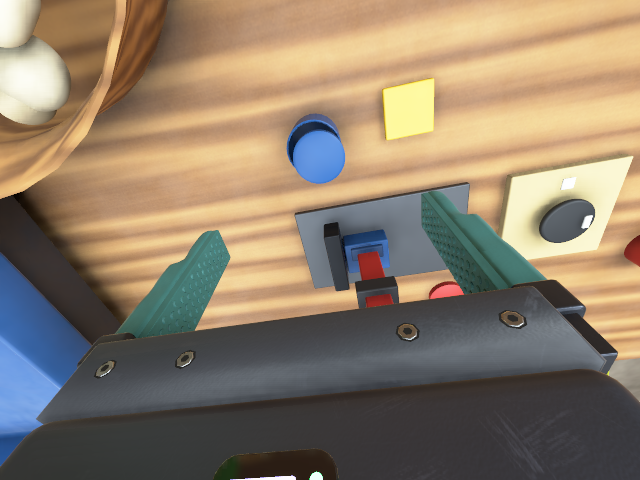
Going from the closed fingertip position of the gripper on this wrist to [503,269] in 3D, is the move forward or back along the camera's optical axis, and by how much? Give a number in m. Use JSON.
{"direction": "back", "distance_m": 0.069}

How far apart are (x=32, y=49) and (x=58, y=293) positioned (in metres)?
0.304

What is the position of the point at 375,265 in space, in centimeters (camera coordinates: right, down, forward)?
(6.4, 3.0, 31.7)

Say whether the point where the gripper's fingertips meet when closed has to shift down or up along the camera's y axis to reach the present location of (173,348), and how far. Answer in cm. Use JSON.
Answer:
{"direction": "down", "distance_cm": 3.3}

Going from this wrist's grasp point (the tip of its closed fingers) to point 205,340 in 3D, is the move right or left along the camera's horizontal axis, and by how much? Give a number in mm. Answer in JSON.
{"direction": "left", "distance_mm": 27}

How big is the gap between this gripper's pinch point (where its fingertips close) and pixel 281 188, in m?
0.206

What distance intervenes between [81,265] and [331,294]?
0.382 m

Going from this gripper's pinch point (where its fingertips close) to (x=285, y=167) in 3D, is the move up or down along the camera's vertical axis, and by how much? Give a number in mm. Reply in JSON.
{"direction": "up", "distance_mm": 81}

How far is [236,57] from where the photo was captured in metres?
0.273

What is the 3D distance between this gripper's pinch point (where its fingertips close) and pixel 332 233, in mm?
183

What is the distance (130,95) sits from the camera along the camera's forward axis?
0.292 m

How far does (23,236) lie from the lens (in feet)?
1.099

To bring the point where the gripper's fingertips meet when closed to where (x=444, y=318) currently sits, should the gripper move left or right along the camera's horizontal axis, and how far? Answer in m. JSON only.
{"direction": "right", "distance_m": 0.027}

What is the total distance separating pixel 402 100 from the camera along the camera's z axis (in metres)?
0.284

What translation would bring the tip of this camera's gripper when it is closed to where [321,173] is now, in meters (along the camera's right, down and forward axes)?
(0.002, -0.061, 0.125)

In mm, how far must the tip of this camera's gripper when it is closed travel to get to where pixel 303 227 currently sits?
213

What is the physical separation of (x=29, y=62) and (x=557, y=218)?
1.698ft

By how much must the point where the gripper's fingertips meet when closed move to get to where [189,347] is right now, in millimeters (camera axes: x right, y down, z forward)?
(-31, 33, -87)

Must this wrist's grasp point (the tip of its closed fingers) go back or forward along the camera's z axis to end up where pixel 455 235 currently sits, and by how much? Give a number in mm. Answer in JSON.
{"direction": "back", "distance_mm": 48}

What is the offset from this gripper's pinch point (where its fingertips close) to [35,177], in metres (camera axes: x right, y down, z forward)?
(-0.200, -0.037, 0.040)
